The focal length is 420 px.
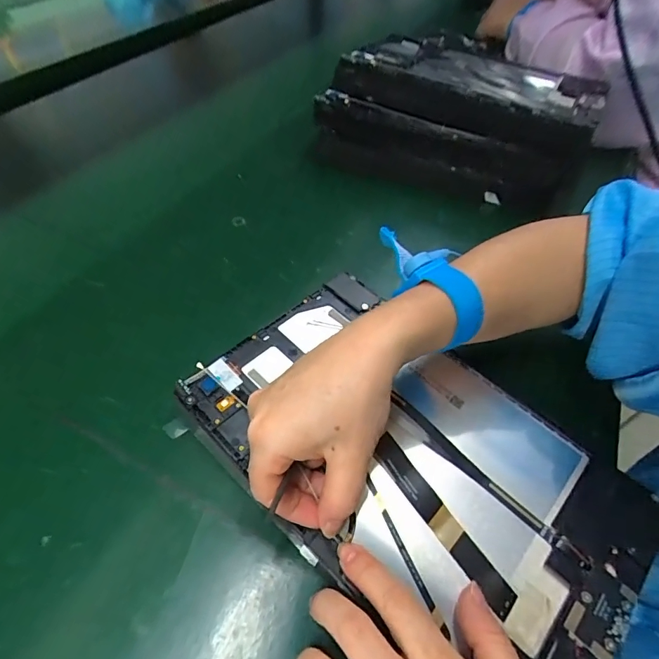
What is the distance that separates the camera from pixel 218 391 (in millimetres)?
248

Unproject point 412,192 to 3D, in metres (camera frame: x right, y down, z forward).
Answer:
(0.085, -0.141, 0.429)

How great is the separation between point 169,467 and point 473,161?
35.6 cm

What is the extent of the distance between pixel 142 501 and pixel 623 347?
0.262 m

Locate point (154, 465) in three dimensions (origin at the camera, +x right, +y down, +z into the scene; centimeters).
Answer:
(-9.7, 7.5, 23.1)

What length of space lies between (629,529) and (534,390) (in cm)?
8.9

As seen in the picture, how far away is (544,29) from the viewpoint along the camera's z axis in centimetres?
49.1

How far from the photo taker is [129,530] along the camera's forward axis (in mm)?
213

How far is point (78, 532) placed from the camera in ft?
0.698

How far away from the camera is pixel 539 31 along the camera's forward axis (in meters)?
0.490

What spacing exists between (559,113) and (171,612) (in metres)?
0.447

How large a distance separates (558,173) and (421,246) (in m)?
0.150

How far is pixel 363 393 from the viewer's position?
180 mm

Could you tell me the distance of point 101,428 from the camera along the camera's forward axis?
247mm

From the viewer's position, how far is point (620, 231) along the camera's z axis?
0.223 meters

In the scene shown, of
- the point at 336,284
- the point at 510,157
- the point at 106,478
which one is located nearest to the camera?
the point at 106,478

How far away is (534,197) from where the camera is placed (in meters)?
0.424

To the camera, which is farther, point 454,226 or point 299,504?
point 454,226

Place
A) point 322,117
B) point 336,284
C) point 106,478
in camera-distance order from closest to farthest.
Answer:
point 106,478, point 336,284, point 322,117

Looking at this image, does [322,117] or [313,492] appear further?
[322,117]

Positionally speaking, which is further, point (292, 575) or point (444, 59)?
point (444, 59)

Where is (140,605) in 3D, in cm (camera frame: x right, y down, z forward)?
(-8.8, 12.8, 19.4)
